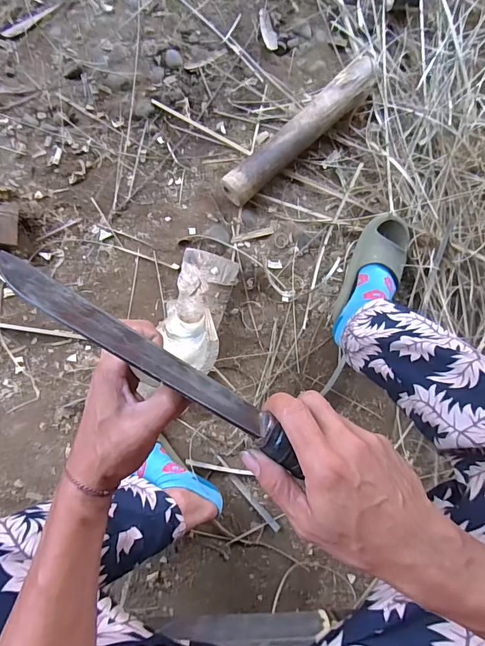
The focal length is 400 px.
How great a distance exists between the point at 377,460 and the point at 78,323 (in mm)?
214

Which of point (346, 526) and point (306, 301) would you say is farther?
point (306, 301)

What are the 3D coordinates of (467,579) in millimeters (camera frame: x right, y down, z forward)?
(137, 156, 247)

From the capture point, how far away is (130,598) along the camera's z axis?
72.7cm

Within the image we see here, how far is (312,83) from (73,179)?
1.713ft

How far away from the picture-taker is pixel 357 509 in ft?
0.809

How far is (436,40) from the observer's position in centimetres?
81.9

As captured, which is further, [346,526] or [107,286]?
[107,286]

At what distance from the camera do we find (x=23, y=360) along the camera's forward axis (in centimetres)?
74.0

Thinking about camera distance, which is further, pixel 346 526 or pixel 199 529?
pixel 199 529

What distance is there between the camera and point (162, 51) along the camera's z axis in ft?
2.507

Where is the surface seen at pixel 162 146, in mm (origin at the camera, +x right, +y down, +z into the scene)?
(-160, -354, 781)

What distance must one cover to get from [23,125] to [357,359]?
2.505 feet

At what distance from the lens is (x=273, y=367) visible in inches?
30.90

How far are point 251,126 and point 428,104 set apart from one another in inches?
14.35

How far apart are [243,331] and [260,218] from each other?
0.751ft

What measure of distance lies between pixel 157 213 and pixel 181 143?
15.1 centimetres

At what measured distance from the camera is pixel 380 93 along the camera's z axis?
30.96 inches

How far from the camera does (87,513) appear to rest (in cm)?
27.6

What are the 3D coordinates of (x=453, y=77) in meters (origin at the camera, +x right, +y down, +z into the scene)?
(0.437, -0.510, 0.805)

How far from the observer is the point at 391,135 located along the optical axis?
787 millimetres
